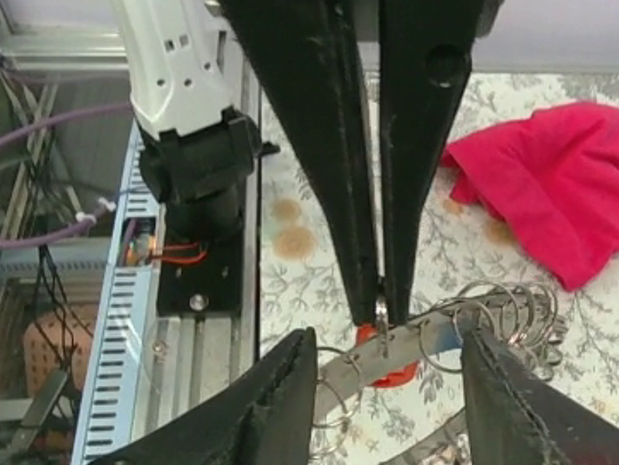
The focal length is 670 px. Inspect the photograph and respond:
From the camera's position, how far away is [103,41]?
81.7cm

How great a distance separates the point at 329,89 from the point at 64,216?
580 mm

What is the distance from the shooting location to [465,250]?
2.042 ft

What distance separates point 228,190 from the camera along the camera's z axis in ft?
1.914

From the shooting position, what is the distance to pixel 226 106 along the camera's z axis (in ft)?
1.693

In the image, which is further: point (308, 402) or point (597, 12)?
point (597, 12)

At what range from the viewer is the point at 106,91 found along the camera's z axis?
80.4cm

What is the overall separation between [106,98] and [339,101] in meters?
0.714

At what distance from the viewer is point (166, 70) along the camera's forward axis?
476 mm

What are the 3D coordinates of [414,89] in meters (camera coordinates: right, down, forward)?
(0.021, -0.028, 0.132)

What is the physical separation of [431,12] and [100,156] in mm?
640

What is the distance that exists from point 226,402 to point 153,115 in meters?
0.418

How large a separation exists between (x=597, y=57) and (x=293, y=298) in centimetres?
56.0

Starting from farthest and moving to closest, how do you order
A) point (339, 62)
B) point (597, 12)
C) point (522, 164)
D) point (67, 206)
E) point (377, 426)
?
point (597, 12) > point (67, 206) > point (522, 164) > point (377, 426) > point (339, 62)

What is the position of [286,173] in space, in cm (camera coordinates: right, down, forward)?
(-2.1, -5.9, 68.5)

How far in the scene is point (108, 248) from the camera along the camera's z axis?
0.634 meters

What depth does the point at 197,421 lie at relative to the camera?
0.307 ft

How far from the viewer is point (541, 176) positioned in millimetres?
628

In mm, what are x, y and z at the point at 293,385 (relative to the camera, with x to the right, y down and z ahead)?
(-3, 26, 114)

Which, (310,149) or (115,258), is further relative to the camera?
(115,258)

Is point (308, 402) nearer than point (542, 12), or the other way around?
point (308, 402)

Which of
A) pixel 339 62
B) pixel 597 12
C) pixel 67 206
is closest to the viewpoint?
pixel 339 62

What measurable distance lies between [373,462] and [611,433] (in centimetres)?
43.9
